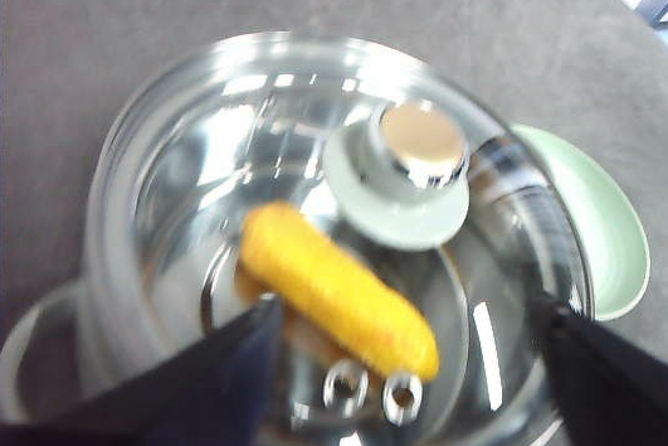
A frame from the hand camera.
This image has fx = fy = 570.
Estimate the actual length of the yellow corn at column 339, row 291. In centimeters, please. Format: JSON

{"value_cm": 12.8}

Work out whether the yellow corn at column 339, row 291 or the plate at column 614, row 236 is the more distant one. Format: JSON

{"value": "plate"}

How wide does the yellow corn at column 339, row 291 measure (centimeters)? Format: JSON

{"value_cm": 3.9}

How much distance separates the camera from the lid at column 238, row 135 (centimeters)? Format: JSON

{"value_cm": 30.7}

